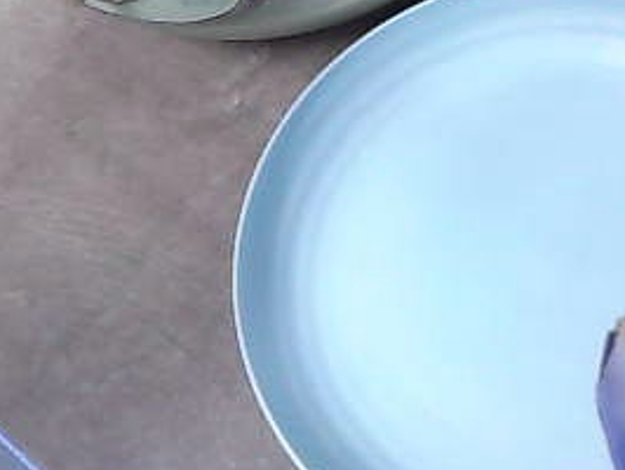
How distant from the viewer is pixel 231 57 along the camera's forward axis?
42.4 cm

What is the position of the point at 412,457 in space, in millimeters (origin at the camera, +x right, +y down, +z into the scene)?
(31, 70, 346)

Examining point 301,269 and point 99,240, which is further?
point 99,240

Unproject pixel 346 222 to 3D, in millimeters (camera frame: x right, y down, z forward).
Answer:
(12, -5, 380)

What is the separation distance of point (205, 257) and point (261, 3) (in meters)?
0.098

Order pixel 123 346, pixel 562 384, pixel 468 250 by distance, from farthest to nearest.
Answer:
pixel 123 346 → pixel 468 250 → pixel 562 384

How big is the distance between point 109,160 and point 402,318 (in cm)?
14.1

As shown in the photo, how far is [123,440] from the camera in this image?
0.381 m

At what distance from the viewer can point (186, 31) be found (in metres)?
0.391

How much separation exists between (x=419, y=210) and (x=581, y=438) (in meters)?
0.091

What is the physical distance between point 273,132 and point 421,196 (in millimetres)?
57

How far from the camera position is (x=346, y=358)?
1.192 ft

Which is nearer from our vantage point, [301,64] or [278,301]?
[278,301]

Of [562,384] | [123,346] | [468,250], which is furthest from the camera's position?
[123,346]

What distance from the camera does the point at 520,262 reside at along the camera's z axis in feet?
1.173

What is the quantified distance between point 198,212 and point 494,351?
124 mm

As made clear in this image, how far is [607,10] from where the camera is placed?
36.6cm

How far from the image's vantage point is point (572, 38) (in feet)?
1.226

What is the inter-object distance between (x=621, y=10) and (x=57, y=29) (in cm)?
23.6

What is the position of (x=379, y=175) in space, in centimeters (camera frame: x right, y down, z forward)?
(2.4, -2.2, 38.2)

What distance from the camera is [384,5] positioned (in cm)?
38.7

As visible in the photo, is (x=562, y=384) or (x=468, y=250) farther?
(x=468, y=250)

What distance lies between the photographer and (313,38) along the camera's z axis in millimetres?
416
